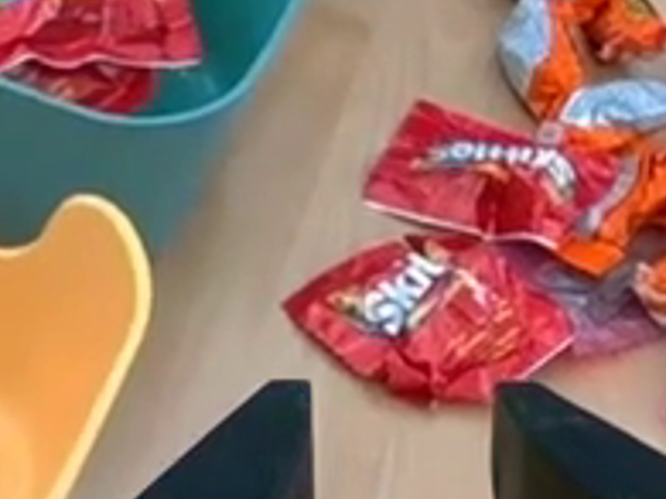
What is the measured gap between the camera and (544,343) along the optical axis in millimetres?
354

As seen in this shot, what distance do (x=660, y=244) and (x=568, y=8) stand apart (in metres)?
0.12

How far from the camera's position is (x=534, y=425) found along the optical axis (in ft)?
0.31

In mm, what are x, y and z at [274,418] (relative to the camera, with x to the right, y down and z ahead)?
(-5, 15, 96)

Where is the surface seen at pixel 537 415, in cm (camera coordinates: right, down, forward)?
(1.8, 1.4, 9.7)

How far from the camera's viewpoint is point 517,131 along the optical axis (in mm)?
444

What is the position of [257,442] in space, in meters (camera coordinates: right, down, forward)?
(-0.006, 0.016, 0.090)

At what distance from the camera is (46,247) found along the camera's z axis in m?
0.25

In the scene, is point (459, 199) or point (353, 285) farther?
point (459, 199)

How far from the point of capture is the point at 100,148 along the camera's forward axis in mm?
271

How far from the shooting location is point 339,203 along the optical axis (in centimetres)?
38.8

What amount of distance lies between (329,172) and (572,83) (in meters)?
0.12

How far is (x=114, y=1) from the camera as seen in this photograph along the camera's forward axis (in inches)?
13.37

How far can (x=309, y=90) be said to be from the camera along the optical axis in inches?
16.73

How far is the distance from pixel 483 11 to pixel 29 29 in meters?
0.24

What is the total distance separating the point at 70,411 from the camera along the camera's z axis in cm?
25.9

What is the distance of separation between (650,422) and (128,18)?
211mm

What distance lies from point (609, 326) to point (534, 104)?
11.0 centimetres

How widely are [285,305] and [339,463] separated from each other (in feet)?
0.18
